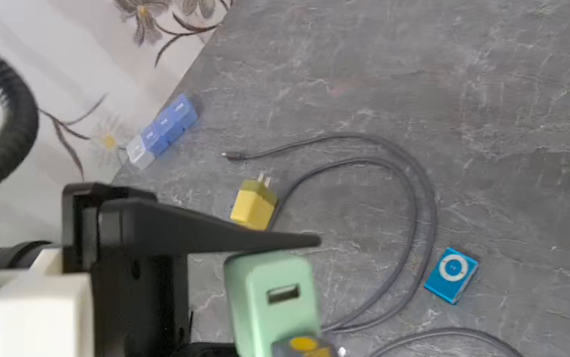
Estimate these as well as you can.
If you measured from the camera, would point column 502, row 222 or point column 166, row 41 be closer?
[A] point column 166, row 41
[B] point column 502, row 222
[B] point column 502, row 222
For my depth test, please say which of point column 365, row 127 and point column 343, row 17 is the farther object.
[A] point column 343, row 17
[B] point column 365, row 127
[A] point column 343, row 17
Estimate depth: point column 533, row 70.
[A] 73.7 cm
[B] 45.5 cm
[B] 45.5 cm
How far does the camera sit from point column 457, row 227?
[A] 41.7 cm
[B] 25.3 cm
[A] 41.7 cm
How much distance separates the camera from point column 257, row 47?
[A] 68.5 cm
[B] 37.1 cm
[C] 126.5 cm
[A] 68.5 cm
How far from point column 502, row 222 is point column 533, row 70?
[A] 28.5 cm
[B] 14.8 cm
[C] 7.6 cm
[B] 14.8 cm
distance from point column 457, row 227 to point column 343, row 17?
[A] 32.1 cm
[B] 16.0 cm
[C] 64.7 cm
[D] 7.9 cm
[A] 32.1 cm
